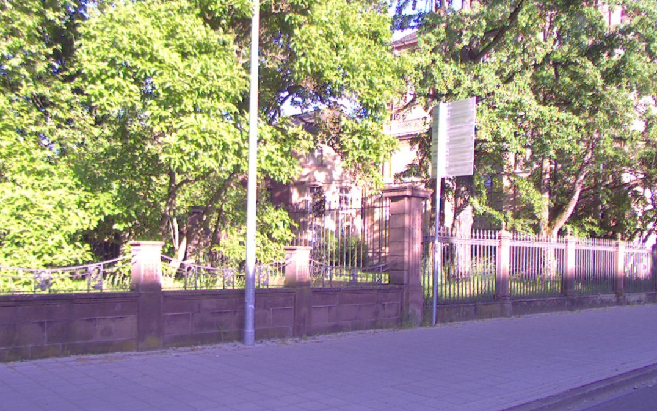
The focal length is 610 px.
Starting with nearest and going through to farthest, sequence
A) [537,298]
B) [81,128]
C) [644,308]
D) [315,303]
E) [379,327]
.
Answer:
[315,303]
[379,327]
[537,298]
[644,308]
[81,128]

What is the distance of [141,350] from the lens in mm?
8060

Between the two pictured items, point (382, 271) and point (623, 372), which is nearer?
point (623, 372)

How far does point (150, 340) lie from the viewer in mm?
8285

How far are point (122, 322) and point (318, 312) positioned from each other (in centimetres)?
379

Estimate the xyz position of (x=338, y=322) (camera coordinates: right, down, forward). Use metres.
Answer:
(0.17, 2.07, 11.09)

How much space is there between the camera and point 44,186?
1055 centimetres

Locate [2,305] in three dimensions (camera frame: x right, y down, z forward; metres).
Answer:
(-3.94, 1.16, 6.91)

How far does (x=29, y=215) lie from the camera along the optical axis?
952cm

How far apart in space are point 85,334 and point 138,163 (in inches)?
215

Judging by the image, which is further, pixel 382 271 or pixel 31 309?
pixel 382 271

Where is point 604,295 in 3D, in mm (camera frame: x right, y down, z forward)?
(8405, 2706, 19502)

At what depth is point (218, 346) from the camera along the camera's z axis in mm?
8640

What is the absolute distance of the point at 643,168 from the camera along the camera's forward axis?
1236 inches

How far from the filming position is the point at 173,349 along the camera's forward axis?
8352mm

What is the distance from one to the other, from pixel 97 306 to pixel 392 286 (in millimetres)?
6262

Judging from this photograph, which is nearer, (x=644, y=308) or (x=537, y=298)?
(x=537, y=298)

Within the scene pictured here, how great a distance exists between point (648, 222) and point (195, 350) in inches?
1202

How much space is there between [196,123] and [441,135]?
6308 mm

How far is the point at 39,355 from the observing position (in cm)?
717

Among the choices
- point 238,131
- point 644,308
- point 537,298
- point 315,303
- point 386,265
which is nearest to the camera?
point 238,131

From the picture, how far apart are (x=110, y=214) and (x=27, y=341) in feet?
14.9

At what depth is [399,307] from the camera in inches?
488
